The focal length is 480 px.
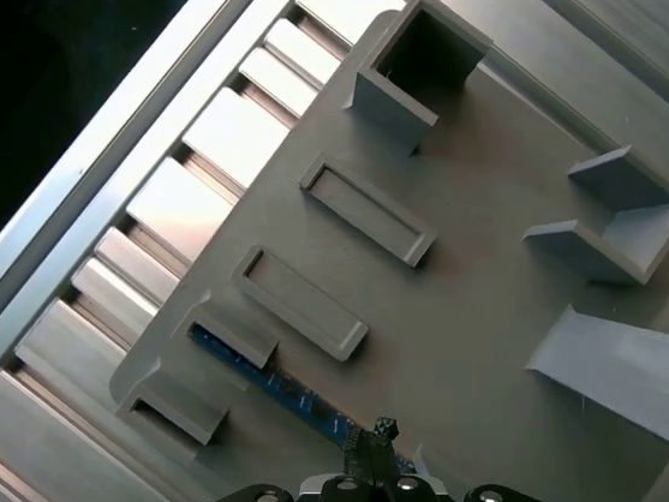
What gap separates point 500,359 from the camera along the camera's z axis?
8.01 inches

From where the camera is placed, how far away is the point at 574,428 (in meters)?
0.204

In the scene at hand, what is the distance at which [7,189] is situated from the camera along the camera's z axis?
1.036 meters

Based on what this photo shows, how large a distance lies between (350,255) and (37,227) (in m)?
0.136

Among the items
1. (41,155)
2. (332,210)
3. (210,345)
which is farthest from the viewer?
(41,155)

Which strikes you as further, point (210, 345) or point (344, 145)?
point (344, 145)

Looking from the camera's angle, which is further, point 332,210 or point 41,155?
point 41,155

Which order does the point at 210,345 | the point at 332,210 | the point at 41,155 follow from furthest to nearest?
the point at 41,155 > the point at 332,210 > the point at 210,345

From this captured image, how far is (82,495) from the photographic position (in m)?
0.205

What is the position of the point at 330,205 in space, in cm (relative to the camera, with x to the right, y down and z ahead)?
(-0.1, -1.8, 19.2)

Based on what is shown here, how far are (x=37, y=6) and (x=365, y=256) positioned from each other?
1.205m

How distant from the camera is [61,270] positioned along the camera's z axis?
0.207m

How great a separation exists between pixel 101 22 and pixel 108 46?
0.188 ft

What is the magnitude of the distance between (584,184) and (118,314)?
0.684 feet

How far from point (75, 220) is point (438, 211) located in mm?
159

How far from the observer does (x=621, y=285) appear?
204 mm

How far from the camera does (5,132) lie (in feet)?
3.416

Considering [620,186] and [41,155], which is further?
[41,155]

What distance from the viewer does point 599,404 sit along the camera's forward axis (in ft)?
0.507

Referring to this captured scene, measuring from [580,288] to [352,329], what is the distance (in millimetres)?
101

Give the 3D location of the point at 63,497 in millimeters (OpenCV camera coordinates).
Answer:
(-118, 108, 205)

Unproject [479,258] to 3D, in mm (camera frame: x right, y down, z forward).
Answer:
(62, 3, 203)

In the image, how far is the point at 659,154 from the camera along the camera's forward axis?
21.1cm
